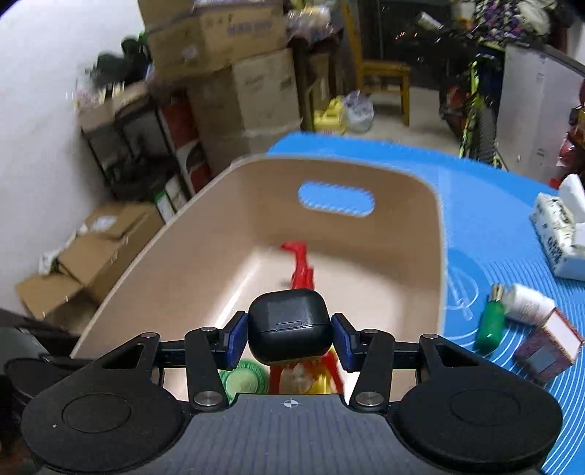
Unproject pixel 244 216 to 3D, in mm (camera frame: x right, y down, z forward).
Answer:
(-52, -46, 303)

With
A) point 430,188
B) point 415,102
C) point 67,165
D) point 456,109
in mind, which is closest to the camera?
point 430,188

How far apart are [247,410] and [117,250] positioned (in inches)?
35.65

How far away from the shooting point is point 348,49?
4.721 feet

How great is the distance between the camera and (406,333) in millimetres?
215

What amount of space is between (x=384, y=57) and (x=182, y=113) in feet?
8.253

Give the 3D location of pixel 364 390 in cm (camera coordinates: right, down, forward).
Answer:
(1.9, 3.4, 6.2)

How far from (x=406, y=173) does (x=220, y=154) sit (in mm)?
948

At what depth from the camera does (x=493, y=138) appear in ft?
1.837

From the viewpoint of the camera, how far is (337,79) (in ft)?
5.013

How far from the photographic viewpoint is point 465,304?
254 mm

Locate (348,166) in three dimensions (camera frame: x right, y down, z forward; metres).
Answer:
(0.055, -0.087, 0.248)

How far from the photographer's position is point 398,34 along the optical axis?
1.970 meters

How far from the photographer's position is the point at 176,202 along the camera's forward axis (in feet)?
3.550

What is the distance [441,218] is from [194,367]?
0.607ft

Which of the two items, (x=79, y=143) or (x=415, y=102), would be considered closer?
(x=79, y=143)

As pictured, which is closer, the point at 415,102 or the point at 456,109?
the point at 456,109

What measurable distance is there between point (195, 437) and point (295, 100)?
1.257 meters

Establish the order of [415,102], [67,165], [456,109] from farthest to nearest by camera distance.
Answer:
[415,102], [456,109], [67,165]

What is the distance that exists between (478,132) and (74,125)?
158.3 centimetres

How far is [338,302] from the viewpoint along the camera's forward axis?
0.280m

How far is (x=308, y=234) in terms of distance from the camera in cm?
31.6

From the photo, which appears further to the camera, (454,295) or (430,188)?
(454,295)
